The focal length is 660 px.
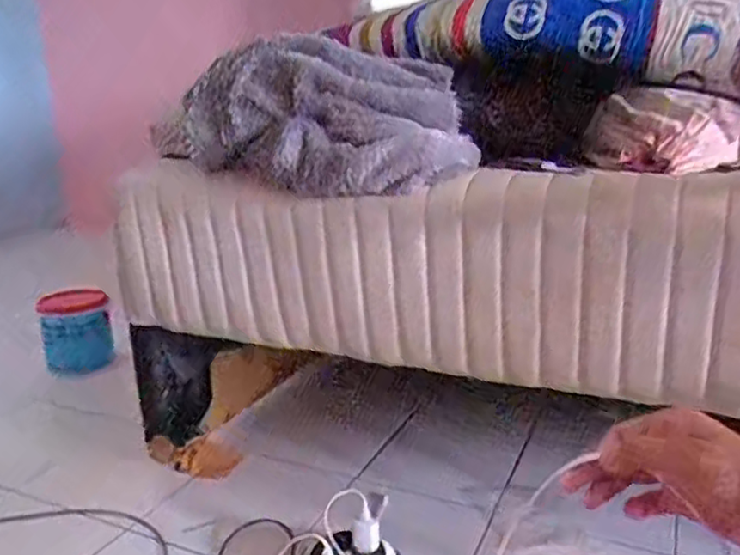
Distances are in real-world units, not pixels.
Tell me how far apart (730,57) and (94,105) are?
1341 mm

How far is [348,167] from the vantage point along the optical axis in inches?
36.06

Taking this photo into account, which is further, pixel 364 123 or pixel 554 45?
pixel 554 45

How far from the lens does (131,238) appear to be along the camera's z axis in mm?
1175

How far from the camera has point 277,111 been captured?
3.226 ft

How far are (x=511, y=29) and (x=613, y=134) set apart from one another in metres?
0.226

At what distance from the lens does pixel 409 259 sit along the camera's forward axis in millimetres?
966

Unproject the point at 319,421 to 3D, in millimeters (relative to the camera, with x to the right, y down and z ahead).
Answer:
(-112, 318, 1470)

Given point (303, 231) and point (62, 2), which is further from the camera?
point (62, 2)

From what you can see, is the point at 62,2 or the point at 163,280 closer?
the point at 163,280

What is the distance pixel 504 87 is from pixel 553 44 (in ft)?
0.391

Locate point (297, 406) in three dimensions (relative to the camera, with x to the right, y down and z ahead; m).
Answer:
(-0.162, 0.290, 1.494)

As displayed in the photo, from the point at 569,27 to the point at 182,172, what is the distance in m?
0.657

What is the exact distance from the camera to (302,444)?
1443mm

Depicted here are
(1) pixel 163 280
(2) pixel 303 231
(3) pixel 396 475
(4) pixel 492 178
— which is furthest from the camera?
(3) pixel 396 475

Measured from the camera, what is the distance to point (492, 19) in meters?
1.014

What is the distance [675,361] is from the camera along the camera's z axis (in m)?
1.130

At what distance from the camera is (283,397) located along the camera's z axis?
1.504 meters

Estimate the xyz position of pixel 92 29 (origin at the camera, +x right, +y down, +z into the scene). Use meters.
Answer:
(-0.603, -0.538, 1.462)

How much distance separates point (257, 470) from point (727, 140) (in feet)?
3.522

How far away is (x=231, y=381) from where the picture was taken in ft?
5.172

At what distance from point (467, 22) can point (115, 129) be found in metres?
0.949

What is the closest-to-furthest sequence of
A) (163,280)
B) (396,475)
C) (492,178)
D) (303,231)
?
1. (492,178)
2. (303,231)
3. (163,280)
4. (396,475)
